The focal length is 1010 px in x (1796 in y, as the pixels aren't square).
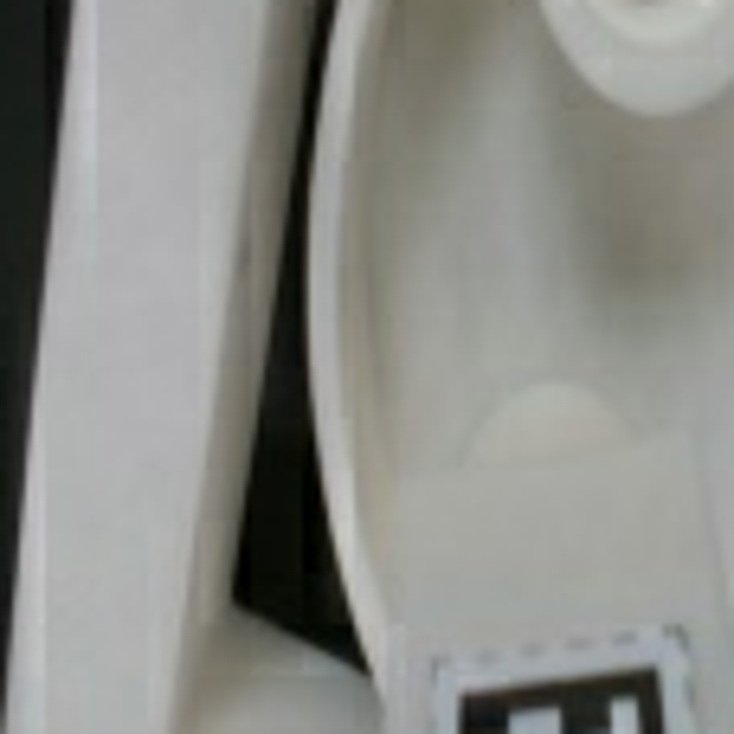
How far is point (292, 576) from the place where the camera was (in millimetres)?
157

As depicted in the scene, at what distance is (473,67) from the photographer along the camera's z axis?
12.9cm

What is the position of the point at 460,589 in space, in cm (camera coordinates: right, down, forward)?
(1.0, 1.3, 10.8)

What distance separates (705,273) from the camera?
129 millimetres

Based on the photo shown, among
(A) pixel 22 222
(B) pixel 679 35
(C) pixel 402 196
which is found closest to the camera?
(B) pixel 679 35

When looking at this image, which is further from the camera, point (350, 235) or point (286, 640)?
point (286, 640)

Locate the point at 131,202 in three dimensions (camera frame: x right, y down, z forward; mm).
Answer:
(-26, -10, 120)

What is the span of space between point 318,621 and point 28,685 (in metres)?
0.042

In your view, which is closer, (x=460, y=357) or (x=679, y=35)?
(x=679, y=35)

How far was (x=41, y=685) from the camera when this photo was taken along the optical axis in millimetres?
132

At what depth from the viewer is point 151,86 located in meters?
0.118

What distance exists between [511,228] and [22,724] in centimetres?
7.0

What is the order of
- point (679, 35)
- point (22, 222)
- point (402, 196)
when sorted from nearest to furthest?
point (679, 35) < point (402, 196) < point (22, 222)

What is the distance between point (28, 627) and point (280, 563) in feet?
0.124

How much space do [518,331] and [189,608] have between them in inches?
1.82

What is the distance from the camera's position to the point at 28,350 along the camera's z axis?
158mm

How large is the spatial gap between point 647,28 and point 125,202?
5.9 cm

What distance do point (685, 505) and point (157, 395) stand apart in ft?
0.200

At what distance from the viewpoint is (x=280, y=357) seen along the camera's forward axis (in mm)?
152

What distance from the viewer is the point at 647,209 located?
129 mm

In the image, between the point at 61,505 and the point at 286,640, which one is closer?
the point at 61,505

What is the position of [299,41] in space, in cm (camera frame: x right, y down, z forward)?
(-0.8, -2.3, 13.4)

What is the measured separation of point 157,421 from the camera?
124 millimetres
